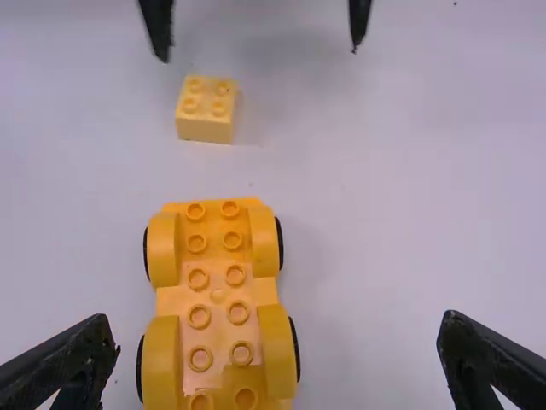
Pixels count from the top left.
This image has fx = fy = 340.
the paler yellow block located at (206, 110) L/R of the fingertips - Left
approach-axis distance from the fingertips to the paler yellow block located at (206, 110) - 13 cm
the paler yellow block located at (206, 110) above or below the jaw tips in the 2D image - Above
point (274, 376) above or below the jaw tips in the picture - Below
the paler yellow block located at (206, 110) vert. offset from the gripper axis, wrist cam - 4 cm up
